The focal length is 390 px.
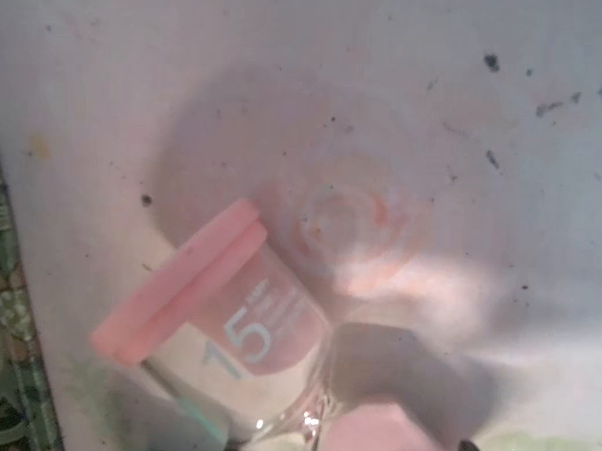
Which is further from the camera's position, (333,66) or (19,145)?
(19,145)

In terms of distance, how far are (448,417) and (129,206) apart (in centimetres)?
11.3

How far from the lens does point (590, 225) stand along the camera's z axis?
0.089 metres

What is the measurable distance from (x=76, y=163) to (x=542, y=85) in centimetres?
12.1

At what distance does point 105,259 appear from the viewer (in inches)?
4.89

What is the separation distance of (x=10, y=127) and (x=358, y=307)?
0.108m

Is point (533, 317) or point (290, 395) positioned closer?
point (533, 317)

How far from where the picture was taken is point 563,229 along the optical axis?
0.298 ft

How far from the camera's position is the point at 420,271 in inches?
4.06

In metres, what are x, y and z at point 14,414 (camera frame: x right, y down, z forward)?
(-0.105, 0.066, 0.153)

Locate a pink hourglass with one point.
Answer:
[236, 322]

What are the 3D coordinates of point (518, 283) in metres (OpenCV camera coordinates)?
(0.058, 0.014, 0.098)

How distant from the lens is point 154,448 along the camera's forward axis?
0.488ft

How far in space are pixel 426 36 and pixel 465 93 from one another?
15 mm

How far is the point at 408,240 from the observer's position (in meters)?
0.101

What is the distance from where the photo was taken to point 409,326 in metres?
0.109

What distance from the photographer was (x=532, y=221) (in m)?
0.092
